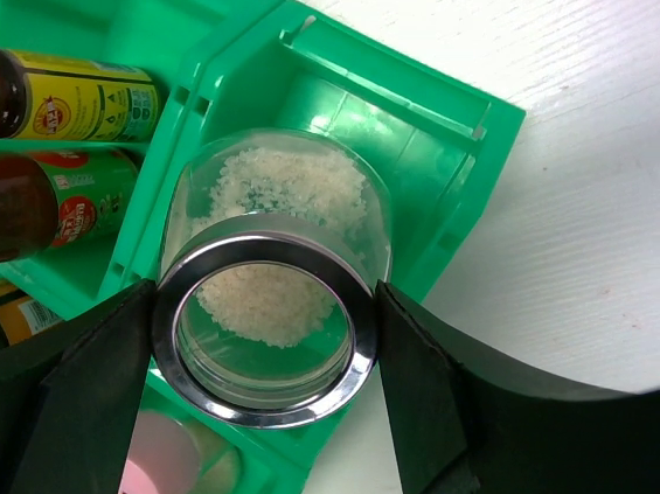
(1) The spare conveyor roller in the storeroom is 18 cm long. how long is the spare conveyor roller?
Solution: 18 cm
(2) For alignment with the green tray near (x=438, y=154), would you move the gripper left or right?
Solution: right
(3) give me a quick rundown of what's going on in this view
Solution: Two black gripper fingers are at a clear jar with a shiny metal rim and pale granules inside. The jar is over a plastic bin, with labelled bottles in the next bin on the left. A pale tabletop fills the right side.
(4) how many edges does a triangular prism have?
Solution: 9 edges
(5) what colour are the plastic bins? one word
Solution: Green
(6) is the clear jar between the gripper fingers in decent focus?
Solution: Yes, fairly sharp
